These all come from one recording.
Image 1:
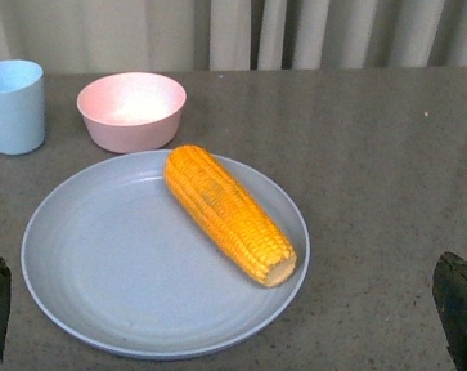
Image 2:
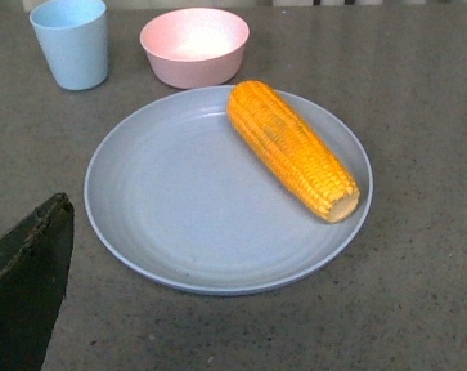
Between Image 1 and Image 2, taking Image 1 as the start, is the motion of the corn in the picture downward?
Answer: No.
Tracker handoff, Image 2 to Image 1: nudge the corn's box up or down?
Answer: Down.
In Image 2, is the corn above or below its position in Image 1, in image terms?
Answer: Above.
